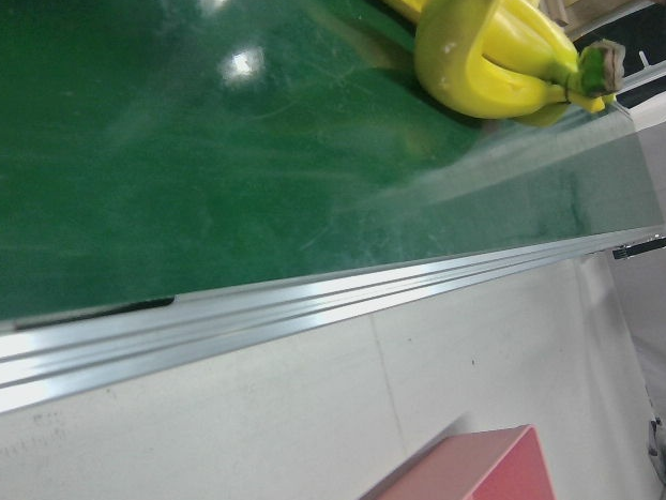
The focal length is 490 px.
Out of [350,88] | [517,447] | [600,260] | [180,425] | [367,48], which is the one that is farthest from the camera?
[600,260]

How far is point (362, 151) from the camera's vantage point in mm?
261

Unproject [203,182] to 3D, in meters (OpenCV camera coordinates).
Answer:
(-0.046, -0.024, 0.176)

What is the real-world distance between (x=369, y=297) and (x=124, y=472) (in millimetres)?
219

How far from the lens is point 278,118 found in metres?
0.216

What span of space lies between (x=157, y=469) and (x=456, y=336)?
46.4cm

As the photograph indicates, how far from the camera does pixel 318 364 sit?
1.592 feet

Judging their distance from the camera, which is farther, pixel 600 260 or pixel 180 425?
pixel 600 260

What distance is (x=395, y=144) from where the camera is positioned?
292 mm

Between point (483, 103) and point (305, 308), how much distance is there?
24.7cm

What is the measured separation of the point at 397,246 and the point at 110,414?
0.736 ft

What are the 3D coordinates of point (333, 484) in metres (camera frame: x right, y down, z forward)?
(0.000, 0.218, 0.459)

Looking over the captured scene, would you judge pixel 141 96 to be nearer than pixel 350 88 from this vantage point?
Yes

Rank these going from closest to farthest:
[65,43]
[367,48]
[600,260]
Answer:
[65,43], [367,48], [600,260]

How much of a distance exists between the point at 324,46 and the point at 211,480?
313 mm

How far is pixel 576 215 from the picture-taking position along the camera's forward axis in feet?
1.902

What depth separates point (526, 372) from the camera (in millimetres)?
834

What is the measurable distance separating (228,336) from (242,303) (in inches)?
0.52

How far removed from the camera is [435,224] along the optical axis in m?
0.304

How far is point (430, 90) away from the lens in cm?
34.0

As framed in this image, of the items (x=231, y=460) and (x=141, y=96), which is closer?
(x=141, y=96)

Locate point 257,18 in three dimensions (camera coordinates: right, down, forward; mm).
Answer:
(-34, -104, 223)

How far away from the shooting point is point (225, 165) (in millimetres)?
185
